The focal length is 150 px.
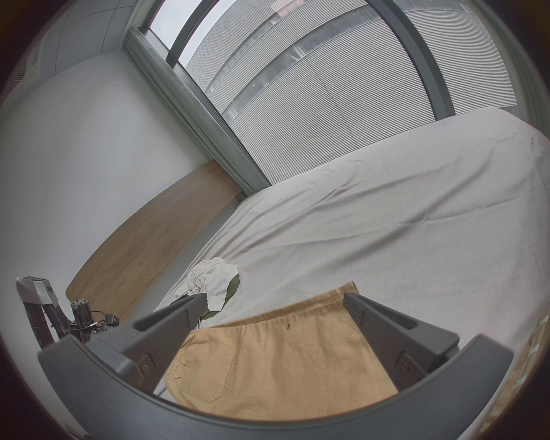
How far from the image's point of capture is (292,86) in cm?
74.4

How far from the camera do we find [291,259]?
37.0 centimetres

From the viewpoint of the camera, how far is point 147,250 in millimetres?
723

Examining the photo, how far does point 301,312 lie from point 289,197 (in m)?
0.560

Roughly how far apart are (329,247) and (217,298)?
358 millimetres

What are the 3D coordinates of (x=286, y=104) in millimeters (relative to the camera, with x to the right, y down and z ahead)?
(85, -785, 839)

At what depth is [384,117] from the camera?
0.631m

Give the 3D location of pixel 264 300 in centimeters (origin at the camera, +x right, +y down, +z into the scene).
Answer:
(-2.2, 18.4, 31.3)

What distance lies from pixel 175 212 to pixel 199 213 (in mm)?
178

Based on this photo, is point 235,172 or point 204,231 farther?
point 235,172

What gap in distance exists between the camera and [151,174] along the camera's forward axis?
855 mm

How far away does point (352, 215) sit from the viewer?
1.147 feet

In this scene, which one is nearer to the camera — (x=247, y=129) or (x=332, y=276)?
(x=332, y=276)

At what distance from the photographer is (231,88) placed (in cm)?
89.2

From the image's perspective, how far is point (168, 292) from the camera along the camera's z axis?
657 mm

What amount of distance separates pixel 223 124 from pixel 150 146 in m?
0.621

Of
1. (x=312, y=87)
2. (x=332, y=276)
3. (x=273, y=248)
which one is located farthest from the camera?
(x=312, y=87)

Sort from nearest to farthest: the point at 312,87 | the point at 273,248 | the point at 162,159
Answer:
the point at 273,248, the point at 312,87, the point at 162,159

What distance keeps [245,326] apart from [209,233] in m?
0.945

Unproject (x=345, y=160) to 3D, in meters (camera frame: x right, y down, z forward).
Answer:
(0.371, -0.313, 0.690)

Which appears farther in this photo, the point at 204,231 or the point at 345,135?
the point at 204,231

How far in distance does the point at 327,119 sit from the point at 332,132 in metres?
0.089

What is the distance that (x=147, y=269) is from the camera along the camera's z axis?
694mm
